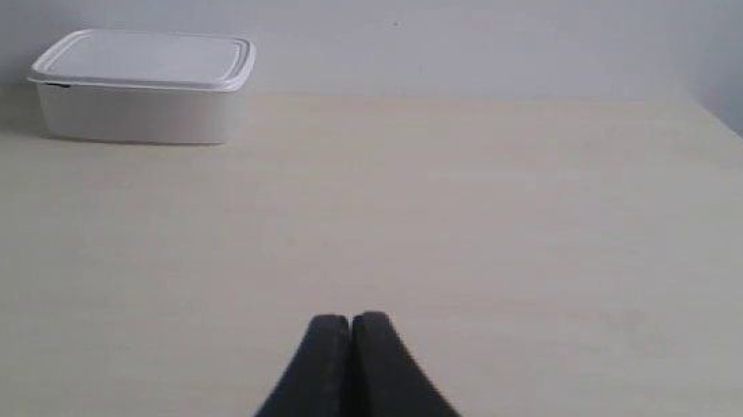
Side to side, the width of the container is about 17.7 centimeters.
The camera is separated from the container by 56.7 centimeters.
